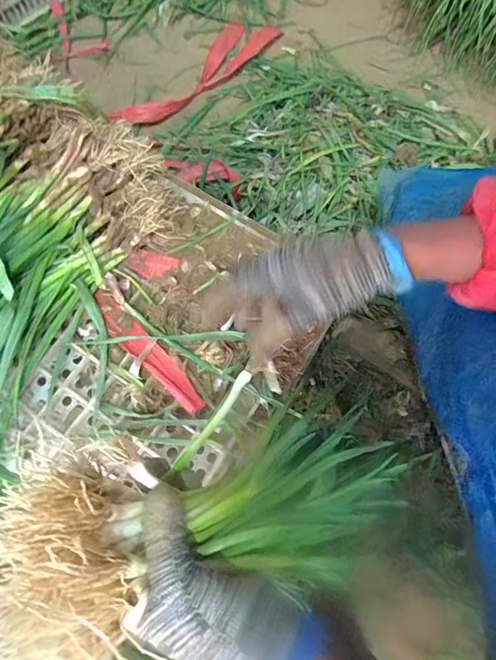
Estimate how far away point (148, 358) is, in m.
0.456
